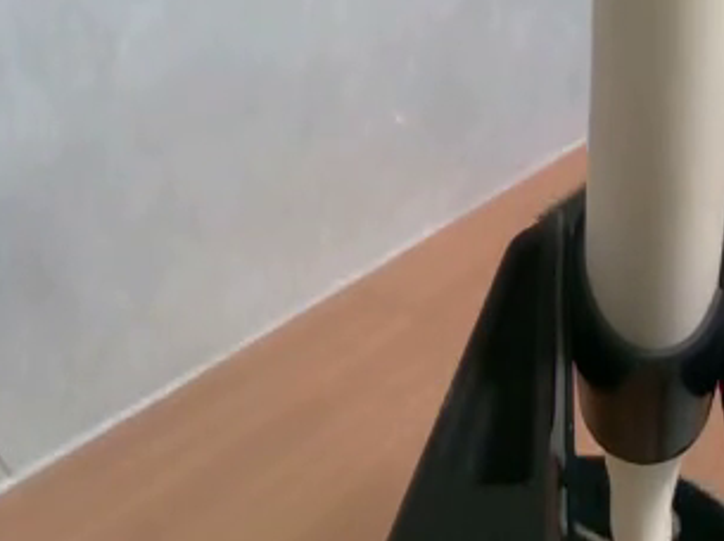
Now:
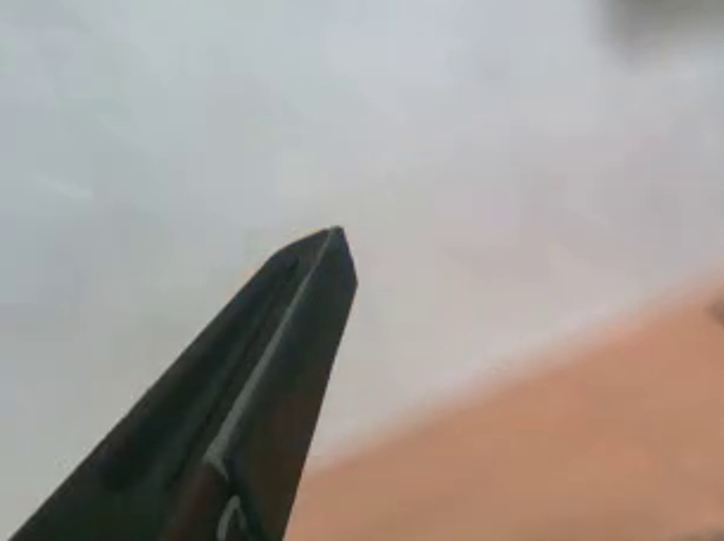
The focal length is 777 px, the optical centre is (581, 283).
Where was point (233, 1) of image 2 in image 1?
out of view
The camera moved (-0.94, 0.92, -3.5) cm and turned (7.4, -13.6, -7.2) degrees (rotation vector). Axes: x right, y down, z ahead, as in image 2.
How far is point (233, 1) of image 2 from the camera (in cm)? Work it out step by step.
Same point in image 1: out of view, so can't triangulate
Depth ≈ 50.8 cm
